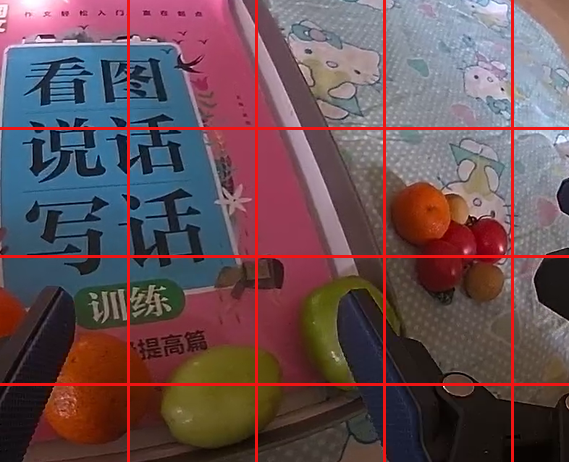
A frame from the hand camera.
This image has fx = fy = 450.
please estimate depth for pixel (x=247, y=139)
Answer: Approximately 25.0 centimeters.
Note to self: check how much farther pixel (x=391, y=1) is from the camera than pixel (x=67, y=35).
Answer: By about 20.3 centimeters.
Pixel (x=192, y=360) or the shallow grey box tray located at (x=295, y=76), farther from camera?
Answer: I think the shallow grey box tray located at (x=295, y=76).
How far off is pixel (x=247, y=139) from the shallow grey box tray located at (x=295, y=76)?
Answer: About 4.9 centimeters.
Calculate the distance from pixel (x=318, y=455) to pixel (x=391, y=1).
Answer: approx 44.1 centimeters
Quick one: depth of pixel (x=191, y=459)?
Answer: 14.7 centimeters from the camera.
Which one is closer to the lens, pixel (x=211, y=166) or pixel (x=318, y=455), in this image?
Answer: Closer: pixel (x=318, y=455)
